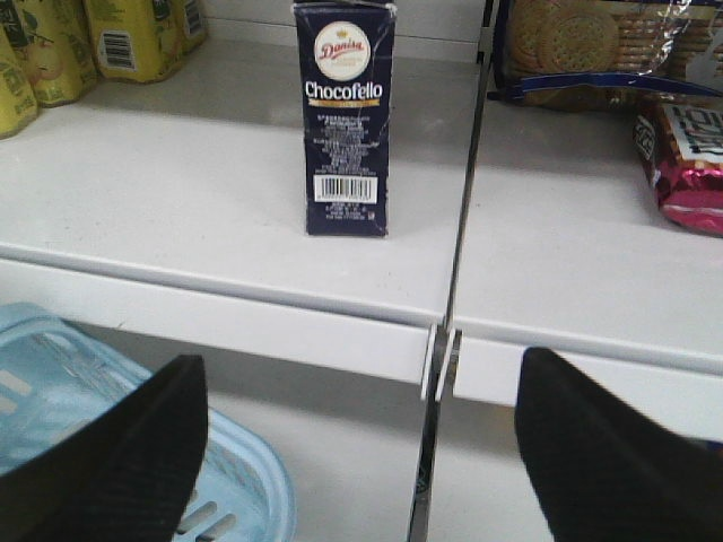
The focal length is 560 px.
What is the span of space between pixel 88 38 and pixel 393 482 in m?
0.45

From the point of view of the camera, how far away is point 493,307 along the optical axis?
0.824 feet

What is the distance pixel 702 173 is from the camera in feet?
0.90

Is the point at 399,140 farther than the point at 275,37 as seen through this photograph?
No

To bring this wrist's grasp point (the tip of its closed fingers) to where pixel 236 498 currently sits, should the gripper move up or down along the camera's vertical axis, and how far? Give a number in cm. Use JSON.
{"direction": "down", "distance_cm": 17.1}

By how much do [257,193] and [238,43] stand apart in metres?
0.28

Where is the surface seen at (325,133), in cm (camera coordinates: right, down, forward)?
(-1.7, -5.5, 26.3)

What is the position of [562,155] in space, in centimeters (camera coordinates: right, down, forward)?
(13.2, -6.4, 37.3)

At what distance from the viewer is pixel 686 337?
235 millimetres

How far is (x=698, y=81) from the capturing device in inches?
15.29

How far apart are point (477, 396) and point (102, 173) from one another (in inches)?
10.30

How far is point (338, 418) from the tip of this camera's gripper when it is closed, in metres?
0.47

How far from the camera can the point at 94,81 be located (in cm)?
45.1

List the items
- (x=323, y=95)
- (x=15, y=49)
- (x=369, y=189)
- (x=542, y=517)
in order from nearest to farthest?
(x=323, y=95)
(x=369, y=189)
(x=15, y=49)
(x=542, y=517)

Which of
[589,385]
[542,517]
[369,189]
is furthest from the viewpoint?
[542,517]

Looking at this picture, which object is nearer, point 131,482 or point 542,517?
point 131,482

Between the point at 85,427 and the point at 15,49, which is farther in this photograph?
the point at 15,49

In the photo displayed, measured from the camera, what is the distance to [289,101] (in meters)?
0.45

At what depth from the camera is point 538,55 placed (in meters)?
0.41

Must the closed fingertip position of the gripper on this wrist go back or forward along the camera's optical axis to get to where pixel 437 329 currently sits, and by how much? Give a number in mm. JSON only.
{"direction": "forward", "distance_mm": 136}

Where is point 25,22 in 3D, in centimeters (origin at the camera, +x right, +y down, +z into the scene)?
(-22.8, -15.6, 38.2)

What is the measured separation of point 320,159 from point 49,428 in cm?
36.8

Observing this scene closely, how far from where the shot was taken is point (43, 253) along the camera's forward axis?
289mm

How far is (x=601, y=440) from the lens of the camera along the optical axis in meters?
0.08

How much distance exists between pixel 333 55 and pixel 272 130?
174 mm

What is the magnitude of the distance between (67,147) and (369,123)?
232 millimetres

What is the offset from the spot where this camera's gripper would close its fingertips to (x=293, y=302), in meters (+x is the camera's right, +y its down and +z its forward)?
(-0.033, -0.006, 0.148)
